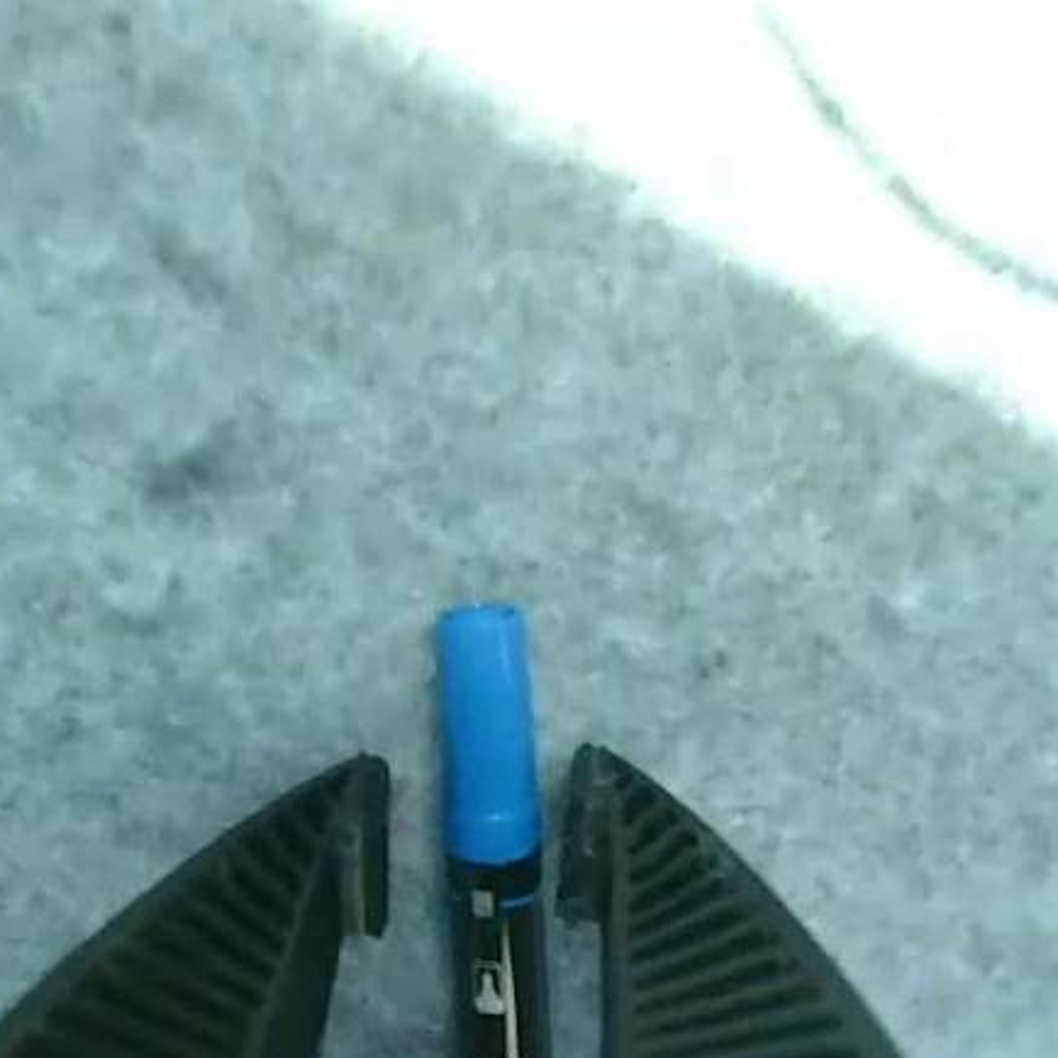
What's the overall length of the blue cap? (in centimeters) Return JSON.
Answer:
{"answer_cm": 2.7}
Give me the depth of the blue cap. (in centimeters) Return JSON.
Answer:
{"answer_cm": 11.2}
